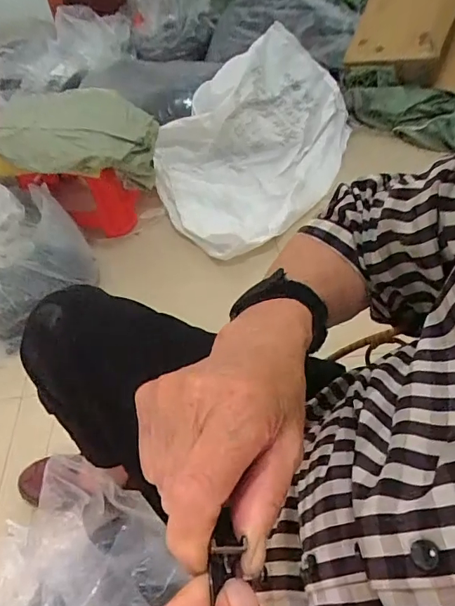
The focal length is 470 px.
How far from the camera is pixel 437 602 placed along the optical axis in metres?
0.19

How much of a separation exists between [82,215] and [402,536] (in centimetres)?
129.0

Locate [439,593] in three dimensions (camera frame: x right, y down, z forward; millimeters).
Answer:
(86, 118, 191)

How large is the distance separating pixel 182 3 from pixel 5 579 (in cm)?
163.2

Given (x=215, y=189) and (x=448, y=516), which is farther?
(x=215, y=189)

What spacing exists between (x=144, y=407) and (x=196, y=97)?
4.438 feet

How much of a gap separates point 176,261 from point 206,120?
17.01 inches

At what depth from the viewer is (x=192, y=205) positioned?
1.33m

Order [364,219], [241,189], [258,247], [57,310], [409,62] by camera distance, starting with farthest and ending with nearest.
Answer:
[409,62] > [241,189] > [258,247] > [57,310] > [364,219]

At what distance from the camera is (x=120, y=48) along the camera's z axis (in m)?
1.86

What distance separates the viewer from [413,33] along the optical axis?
58.63 inches

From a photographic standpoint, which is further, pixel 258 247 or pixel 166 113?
pixel 166 113

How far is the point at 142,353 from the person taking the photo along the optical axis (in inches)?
21.25

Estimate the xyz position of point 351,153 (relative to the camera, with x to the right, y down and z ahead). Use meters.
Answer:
(0.398, -0.482, 1.515)

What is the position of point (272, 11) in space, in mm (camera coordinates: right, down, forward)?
(146, -940, 1520)

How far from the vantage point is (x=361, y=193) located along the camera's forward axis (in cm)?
37.6

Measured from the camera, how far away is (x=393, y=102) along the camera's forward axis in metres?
1.51

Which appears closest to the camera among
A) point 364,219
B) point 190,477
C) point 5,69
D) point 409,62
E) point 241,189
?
point 190,477

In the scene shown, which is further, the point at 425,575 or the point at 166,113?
the point at 166,113

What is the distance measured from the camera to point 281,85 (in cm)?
145.2

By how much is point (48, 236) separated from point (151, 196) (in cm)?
32.5

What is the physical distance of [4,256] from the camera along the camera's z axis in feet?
3.60

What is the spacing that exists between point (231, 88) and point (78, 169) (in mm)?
538
